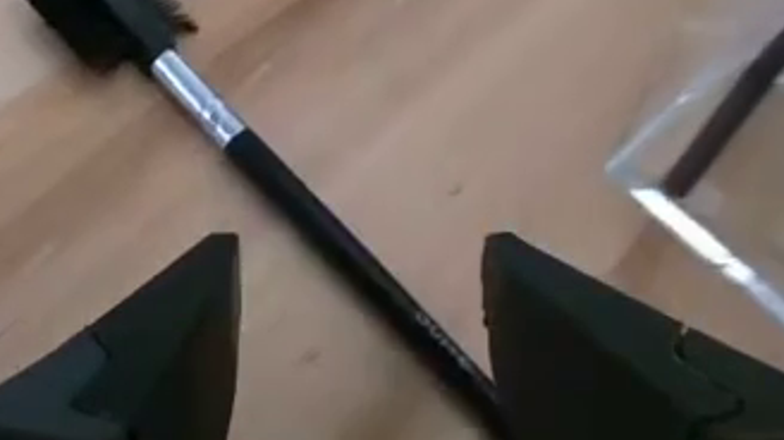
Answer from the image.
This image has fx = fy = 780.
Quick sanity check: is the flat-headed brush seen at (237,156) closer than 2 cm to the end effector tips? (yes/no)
no

